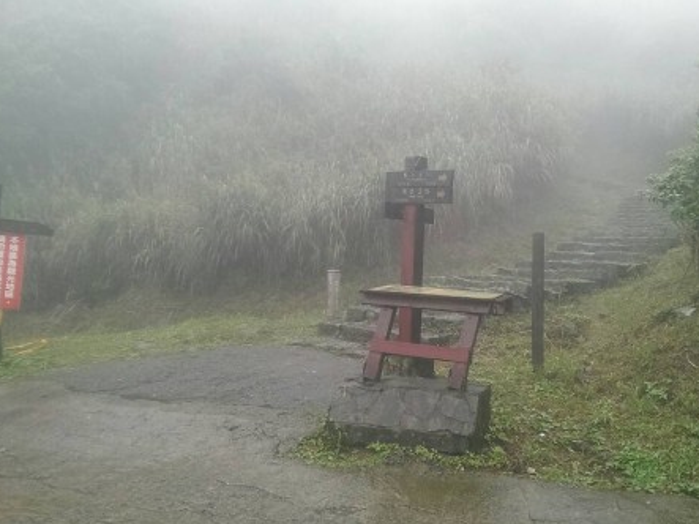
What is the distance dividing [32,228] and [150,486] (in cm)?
559

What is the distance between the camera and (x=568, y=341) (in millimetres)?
6529

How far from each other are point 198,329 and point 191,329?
0.40ft

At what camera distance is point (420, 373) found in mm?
4829

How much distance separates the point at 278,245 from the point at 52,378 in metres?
4.20

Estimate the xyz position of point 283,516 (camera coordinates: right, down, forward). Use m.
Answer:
(-0.34, 1.31, 3.35)

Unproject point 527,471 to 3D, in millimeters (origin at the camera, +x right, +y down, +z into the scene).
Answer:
(1093, 1282, 3897)

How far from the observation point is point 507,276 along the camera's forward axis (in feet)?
29.5

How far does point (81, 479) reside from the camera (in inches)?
156

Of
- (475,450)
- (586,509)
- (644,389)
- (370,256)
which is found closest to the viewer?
(586,509)

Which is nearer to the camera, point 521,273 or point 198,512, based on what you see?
point 198,512

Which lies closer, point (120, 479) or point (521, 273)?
point (120, 479)

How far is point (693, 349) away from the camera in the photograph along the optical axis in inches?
205

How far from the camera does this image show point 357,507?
11.3 ft

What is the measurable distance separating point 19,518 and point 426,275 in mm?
7064

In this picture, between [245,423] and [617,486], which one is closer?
[617,486]

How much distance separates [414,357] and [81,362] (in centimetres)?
481

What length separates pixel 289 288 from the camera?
33.7ft

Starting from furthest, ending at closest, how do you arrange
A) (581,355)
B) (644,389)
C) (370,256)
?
(370,256)
(581,355)
(644,389)

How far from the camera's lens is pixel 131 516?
337 centimetres

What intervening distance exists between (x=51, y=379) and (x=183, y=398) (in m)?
1.96

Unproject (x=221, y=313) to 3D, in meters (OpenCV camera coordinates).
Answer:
(-1.96, 0.79, 10.06)

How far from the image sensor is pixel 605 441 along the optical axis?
427 centimetres
